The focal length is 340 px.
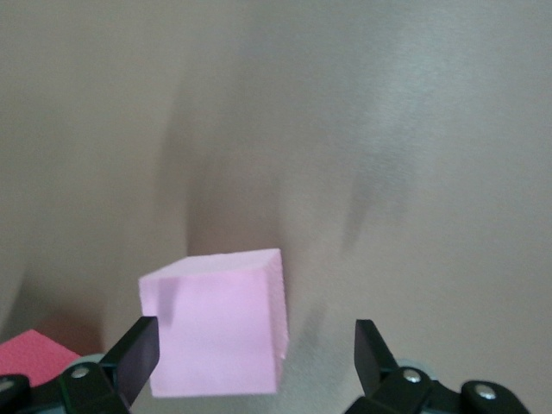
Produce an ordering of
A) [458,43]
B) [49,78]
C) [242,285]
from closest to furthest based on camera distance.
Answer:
1. [242,285]
2. [458,43]
3. [49,78]

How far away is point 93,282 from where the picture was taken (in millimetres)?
227

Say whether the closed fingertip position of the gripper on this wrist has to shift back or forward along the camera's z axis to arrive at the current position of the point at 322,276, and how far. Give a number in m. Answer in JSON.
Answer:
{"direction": "forward", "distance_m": 0.048}

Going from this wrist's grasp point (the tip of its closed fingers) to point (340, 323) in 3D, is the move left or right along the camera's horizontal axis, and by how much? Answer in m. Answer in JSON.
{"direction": "right", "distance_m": 0.050}

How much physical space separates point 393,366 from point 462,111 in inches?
6.23

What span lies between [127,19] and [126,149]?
0.084 meters

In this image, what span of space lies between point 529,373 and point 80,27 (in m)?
0.359

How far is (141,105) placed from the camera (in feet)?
0.713

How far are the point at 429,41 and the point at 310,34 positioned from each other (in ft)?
0.236

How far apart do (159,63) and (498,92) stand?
21.0cm

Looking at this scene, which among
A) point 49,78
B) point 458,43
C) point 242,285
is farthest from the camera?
point 49,78

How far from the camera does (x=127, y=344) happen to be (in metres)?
0.123

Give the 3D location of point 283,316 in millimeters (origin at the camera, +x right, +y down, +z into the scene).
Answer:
(3, 64, 201)

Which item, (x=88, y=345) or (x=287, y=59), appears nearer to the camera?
(x=287, y=59)

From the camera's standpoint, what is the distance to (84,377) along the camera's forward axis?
101 mm

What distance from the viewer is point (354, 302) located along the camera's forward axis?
8.30 inches

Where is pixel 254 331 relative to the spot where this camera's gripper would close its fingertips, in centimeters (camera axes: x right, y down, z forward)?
(-0.1, -0.6, -1.0)

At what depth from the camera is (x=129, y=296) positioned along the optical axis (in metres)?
0.225

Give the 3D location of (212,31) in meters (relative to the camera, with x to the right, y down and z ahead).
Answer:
(-0.042, -0.114, 0.210)

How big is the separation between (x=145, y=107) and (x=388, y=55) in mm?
157

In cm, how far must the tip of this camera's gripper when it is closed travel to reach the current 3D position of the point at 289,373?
7.1

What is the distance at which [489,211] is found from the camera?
201mm

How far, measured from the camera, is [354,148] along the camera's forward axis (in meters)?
0.206

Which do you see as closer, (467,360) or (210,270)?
(210,270)

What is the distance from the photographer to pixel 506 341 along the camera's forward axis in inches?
8.01

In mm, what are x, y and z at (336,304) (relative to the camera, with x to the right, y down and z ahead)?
(37, 60, 212)
